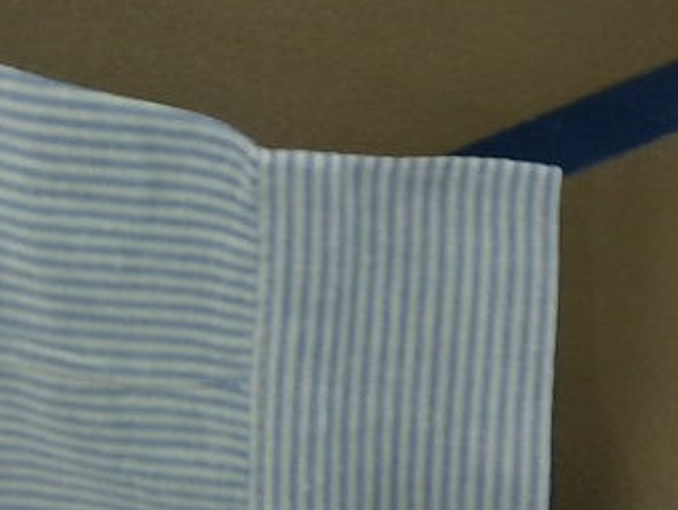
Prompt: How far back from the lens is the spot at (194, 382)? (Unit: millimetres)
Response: That's 147 mm.

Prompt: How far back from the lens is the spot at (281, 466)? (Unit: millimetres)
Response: That's 149 mm.

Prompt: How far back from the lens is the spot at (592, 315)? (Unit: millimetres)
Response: That's 149 mm.

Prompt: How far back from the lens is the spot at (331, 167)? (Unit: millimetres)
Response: That's 142 mm.

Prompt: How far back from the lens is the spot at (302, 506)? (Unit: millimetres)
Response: That's 149 mm.

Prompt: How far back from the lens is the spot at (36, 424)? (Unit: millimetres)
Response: That's 150 mm.

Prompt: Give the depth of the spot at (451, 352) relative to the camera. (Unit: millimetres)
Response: Somewhere near 146 mm.

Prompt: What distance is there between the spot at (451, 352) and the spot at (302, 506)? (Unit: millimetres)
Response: It's about 32 mm.

